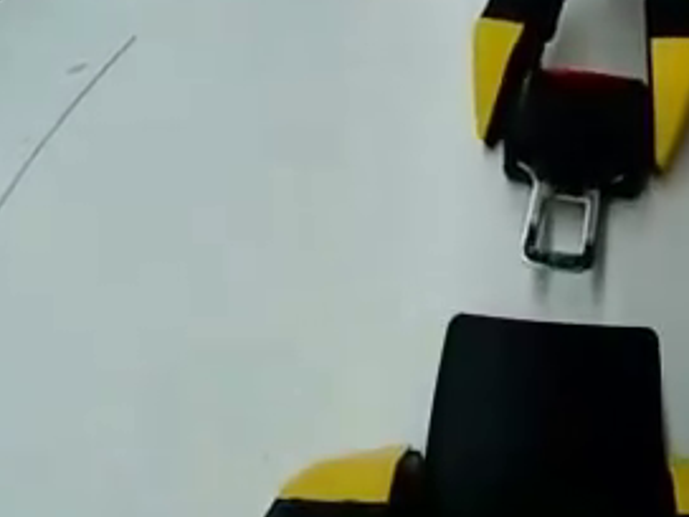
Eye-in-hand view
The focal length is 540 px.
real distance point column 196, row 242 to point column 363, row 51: 13.3 centimeters
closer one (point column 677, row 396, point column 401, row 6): point column 677, row 396
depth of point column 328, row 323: 16.6 centimeters
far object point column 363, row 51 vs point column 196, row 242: point column 363, row 51
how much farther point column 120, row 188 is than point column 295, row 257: 5.4 centimeters
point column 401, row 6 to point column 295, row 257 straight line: 18.6 centimeters
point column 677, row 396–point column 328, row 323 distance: 10.4 centimeters
